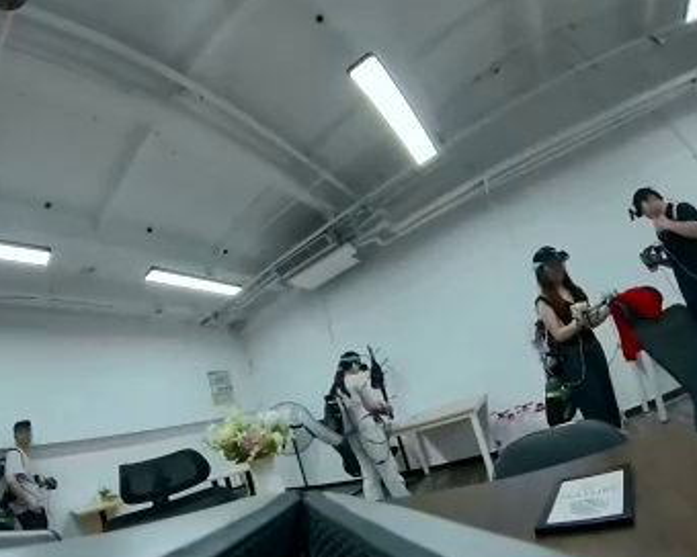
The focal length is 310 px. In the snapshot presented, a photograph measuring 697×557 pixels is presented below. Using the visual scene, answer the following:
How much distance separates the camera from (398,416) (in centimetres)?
337.7

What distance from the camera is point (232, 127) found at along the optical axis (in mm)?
2462

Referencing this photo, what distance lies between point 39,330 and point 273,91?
11.077 ft

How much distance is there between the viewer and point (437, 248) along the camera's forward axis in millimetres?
3634

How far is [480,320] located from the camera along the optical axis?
3207 millimetres

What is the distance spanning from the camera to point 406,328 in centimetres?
360.1

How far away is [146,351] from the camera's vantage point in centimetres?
337.0

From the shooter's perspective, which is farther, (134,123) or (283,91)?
(283,91)

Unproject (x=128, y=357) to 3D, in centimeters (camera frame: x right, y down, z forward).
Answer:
(-267.4, 87.9, 311.8)

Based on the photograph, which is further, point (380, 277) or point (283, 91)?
point (380, 277)

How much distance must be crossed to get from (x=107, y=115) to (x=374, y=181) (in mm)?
2838

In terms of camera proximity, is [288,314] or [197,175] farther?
[288,314]

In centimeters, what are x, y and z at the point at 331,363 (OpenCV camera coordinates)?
(-22.0, 111.8, 396.8)

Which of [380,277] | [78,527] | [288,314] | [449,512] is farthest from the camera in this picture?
[288,314]

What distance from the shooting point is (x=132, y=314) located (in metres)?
3.406

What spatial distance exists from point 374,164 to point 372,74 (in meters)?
1.818

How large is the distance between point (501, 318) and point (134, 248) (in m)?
3.793

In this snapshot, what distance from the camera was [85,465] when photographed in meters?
2.134

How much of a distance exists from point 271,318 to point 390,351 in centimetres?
201.2

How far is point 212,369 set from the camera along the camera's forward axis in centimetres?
406.6

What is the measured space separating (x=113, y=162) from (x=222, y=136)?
0.928 meters

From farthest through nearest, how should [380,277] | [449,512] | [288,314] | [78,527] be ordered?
[288,314]
[380,277]
[78,527]
[449,512]

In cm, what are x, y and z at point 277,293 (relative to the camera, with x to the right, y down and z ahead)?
(-107.2, 22.1, 463.7)
